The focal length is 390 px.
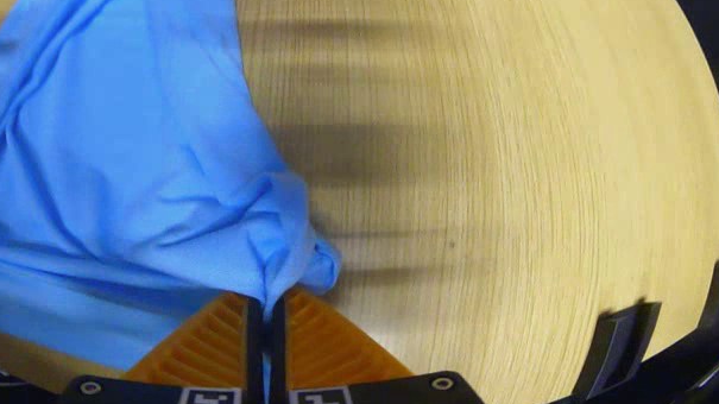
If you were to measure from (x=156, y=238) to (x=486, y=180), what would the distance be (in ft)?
0.567

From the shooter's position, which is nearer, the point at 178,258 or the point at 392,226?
the point at 178,258

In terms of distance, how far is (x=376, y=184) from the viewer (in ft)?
0.640

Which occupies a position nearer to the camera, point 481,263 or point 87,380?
point 87,380

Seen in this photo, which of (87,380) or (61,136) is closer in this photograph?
(87,380)

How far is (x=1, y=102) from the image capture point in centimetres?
15.4

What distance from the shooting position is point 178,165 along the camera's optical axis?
0.562ft

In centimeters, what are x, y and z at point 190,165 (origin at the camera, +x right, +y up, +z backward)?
(-8.2, 1.8, -17.2)

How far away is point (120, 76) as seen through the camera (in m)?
0.176

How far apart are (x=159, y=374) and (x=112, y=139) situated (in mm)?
150

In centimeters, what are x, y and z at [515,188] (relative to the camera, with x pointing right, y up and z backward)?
(8.9, 0.4, -20.3)

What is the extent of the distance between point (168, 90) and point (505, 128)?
0.194 meters

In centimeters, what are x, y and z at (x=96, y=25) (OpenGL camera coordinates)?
(-16.8, 12.6, -17.7)

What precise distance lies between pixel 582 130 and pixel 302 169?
0.599 ft

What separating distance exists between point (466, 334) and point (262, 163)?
0.149 m

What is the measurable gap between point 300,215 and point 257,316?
0.055 metres

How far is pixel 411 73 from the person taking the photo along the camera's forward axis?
20.7 cm

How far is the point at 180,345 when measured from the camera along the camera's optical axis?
0.101 m

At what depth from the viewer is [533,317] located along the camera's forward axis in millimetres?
194

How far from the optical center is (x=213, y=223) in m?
0.164

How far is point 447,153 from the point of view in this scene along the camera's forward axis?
20.2 centimetres
